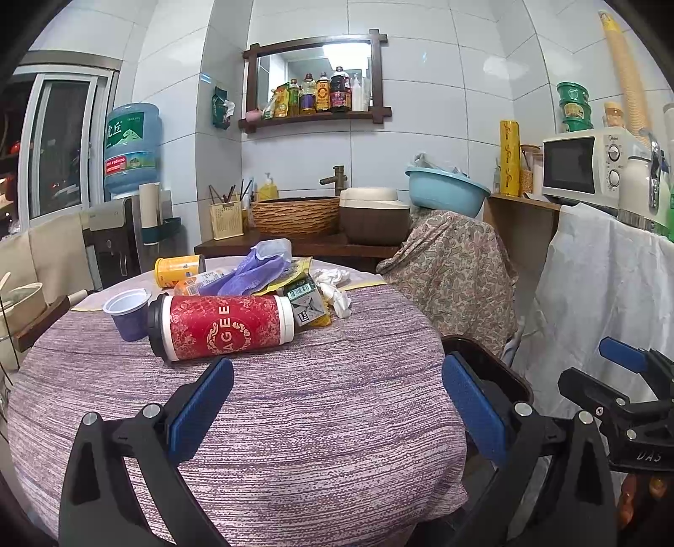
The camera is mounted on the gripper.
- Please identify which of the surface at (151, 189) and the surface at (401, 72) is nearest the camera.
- Pretty sure it's the surface at (151, 189).
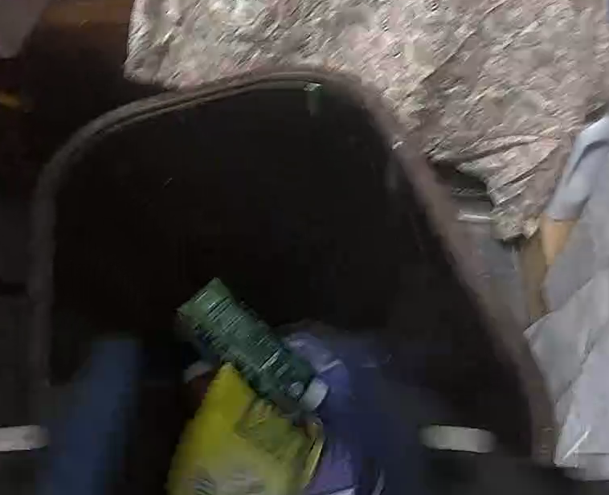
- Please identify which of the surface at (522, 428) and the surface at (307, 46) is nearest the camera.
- Pretty sure it's the surface at (522, 428).
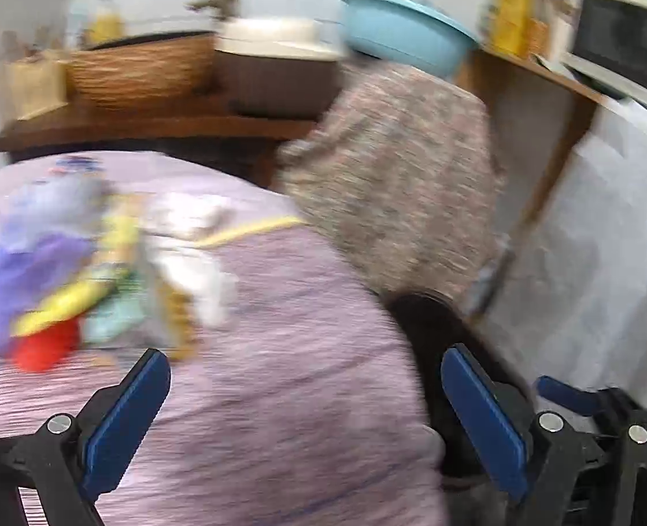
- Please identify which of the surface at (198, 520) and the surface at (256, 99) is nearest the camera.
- Pretty sure it's the surface at (198, 520).
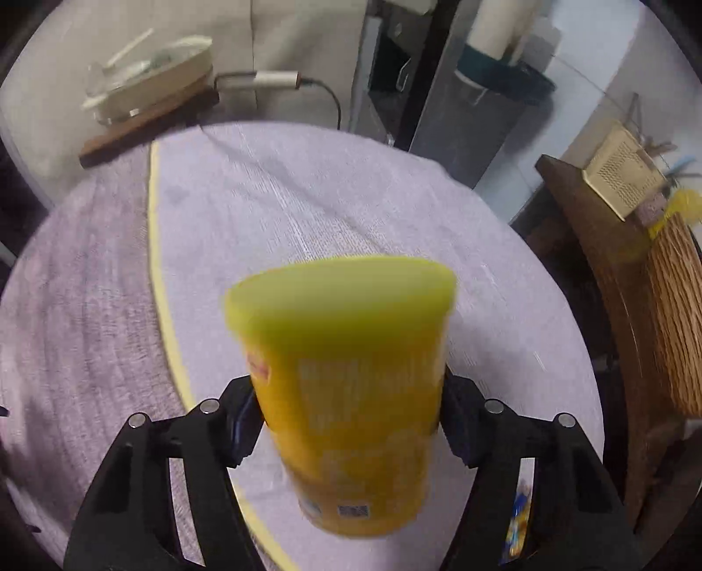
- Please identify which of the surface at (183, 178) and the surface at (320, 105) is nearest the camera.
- Pretty sure it's the surface at (183, 178).
